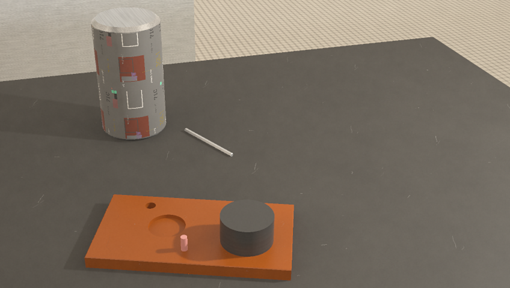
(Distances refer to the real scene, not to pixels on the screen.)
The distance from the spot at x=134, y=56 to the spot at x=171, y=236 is 19 centimetres.
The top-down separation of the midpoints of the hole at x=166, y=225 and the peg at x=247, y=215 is 7 centimetres.
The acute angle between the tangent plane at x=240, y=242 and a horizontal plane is 90°.
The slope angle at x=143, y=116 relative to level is 90°.
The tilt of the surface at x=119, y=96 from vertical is 0°.
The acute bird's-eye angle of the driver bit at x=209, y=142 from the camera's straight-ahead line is 46°.
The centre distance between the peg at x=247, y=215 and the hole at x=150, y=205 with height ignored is 9 centimetres.
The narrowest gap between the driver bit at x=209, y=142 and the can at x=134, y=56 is 2 centimetres.
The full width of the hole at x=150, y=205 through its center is 1 centimetre.
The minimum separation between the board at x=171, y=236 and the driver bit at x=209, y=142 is 9 centimetres.
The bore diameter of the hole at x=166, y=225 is 3 centimetres.
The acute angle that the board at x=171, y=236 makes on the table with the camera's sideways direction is 4°.
